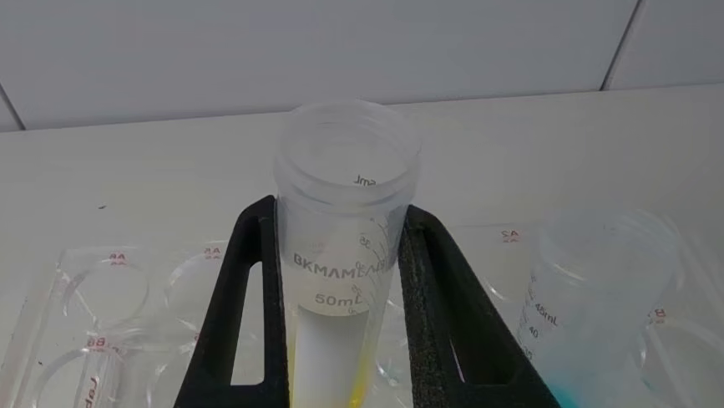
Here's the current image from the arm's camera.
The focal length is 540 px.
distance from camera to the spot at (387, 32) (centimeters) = 34.8
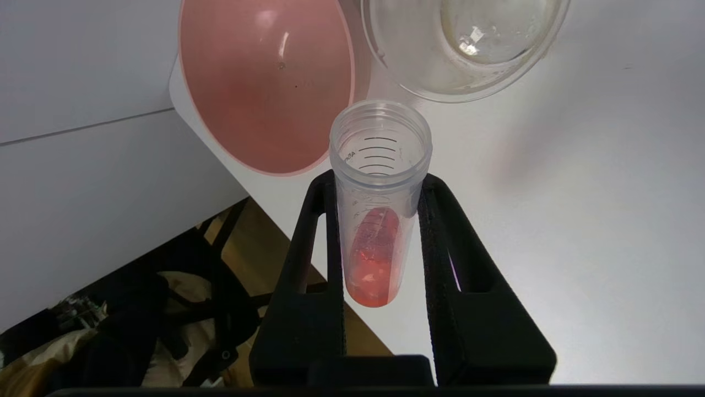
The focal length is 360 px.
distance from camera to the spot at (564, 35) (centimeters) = 21.1
